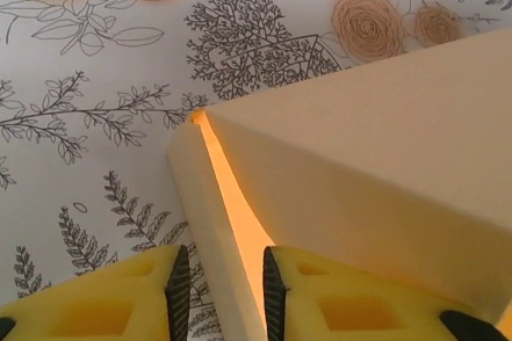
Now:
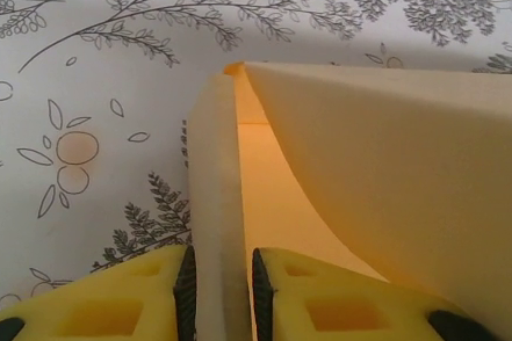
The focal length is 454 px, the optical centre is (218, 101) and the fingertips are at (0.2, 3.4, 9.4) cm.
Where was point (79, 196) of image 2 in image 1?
out of view
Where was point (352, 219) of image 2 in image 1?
out of view
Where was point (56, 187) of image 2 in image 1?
out of view
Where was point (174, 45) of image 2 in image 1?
[11, 164]
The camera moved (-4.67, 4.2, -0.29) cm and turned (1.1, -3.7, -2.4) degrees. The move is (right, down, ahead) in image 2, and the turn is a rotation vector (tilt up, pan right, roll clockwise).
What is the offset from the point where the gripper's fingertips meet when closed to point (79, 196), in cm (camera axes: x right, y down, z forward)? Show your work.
In image 1: out of view, so can't triangulate
Estimated depth ≈ 13.9 cm
Right of the camera = (x - centre x) * depth / focal length = (79 - 218) * 13.9 / 454 = -4.3 cm
Down from the camera = (y - centre y) * depth / focal length = (196 - 101) * 13.9 / 454 = 2.9 cm
Offset = (right, down, depth) - fingertips = (-4.3, 2.9, 13.9) - (0.2, 3.4, 9.4) = (-4.5, -0.5, 4.5) cm
Between the fingers? no
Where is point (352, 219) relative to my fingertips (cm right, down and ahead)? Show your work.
In image 1: out of view, so can't triangulate
Estimated depth ≈ 9.3 cm
Right of the camera = (x - centre x) * depth / focal length = (352 - 218) * 9.3 / 454 = 2.7 cm
Down from the camera = (y - centre y) * depth / focal length = (219 - 101) * 9.3 / 454 = 2.4 cm
Offset = (right, down, depth) - fingertips = (2.7, 2.4, 9.3) - (0.2, 3.4, 9.4) = (2.5, -1.0, -0.1) cm
Between the fingers? maybe
